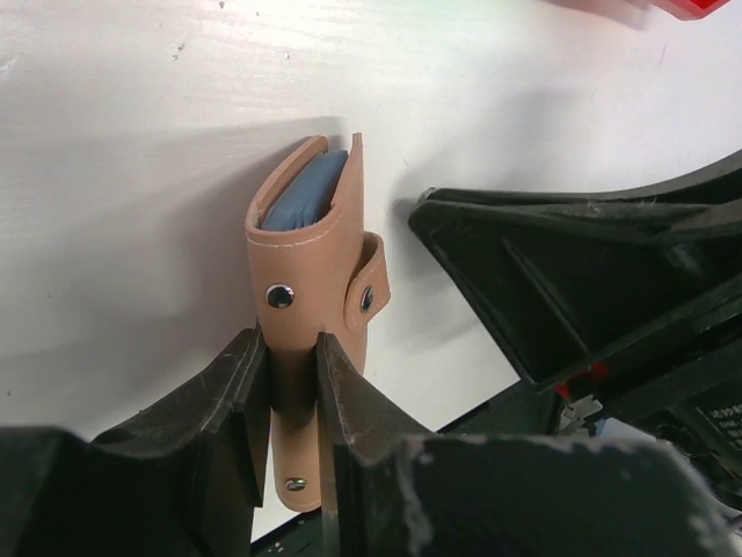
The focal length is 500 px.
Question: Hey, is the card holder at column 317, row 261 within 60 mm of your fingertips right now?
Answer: yes

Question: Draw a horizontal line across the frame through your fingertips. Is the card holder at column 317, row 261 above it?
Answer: yes

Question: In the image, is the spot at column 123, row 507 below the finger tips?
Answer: yes

